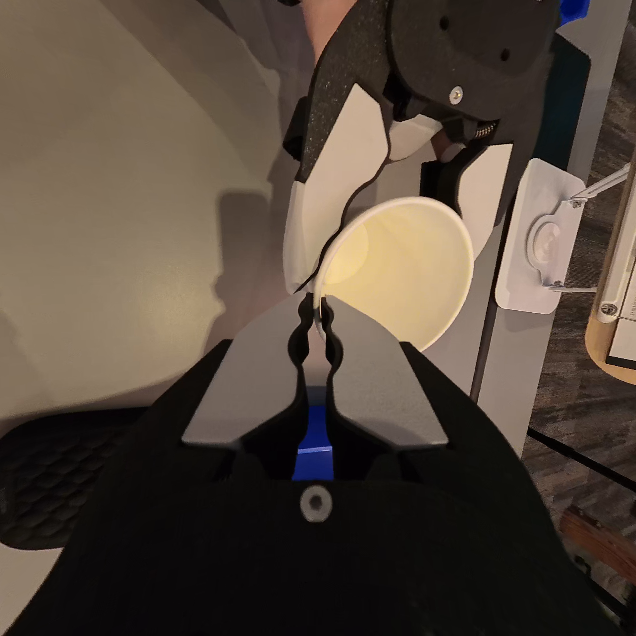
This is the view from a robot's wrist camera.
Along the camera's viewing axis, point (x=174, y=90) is 23.3 cm out.
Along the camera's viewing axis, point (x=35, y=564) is 25.6 cm out.
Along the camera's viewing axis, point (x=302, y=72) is 26.7 cm out.
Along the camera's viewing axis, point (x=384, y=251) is 18.4 cm out.
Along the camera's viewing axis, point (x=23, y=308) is 22.2 cm out.
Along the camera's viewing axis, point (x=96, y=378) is 24.9 cm out.
